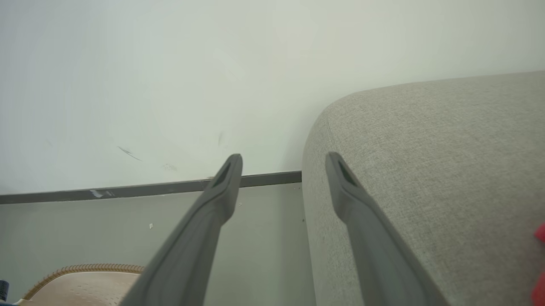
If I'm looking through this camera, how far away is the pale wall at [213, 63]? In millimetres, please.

395

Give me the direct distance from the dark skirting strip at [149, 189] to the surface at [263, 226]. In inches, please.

14.7

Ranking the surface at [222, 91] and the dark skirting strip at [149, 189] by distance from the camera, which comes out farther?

dark skirting strip at [149, 189]

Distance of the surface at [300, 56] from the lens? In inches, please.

15.1

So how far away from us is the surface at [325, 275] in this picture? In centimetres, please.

20.1

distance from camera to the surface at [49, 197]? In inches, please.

26.1

